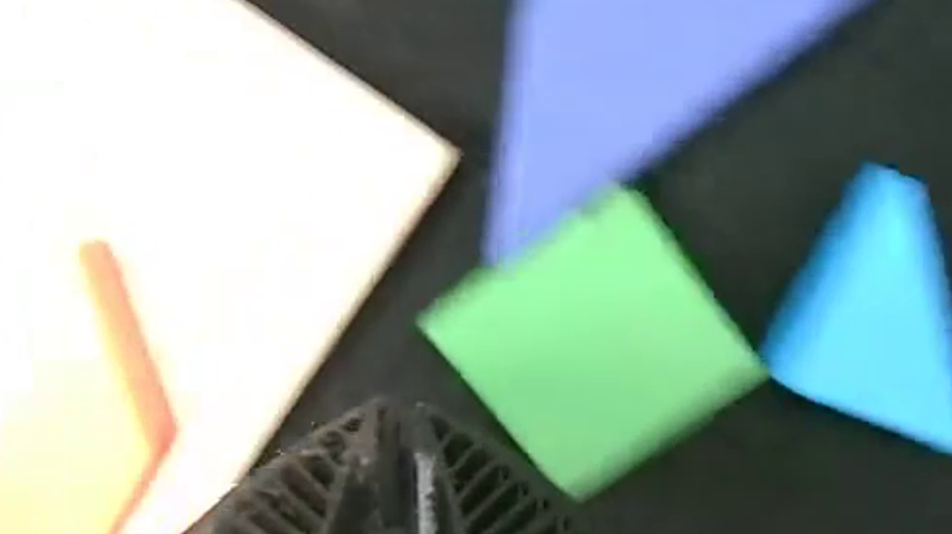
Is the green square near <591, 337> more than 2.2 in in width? no
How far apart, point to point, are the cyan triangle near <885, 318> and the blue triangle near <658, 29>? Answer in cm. Just about 5.4 cm.
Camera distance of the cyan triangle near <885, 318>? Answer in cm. Its depth is about 13.0 cm.
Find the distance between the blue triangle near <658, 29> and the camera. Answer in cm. Looks like 11.9 cm.
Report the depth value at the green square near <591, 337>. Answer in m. About 0.134 m.
